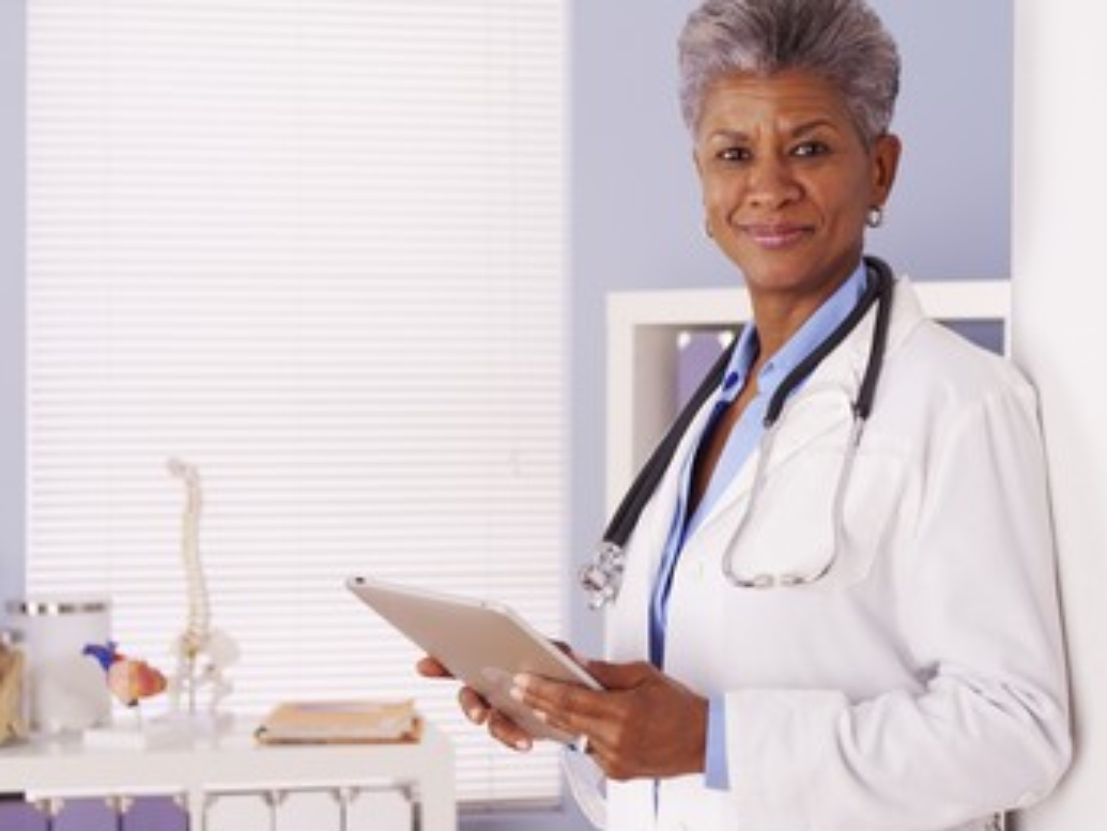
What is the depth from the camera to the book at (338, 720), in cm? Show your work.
Opposite edges: (258, 725), (421, 724)
Actual span parallel to the image plane ≈ 30.3 cm
Span in pixels = sqrt((421 - 258)^2 + (725 - 724)^2) = 163 px
Focal length ≈ 1980 px
Distance = focal length * actual span / span in pixels = 1980 * 30.3 / 163 = 368.1 cm
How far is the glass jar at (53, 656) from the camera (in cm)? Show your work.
Opposite edges: (59, 596), (59, 733)
Actual span parallel to the image plane ≈ 26.1 cm
Span in pixels = 733 - 596 = 137 px
Distance = focal length * actual span / span in pixels = 1980 * 26.1 / 137 = 377.2 cm
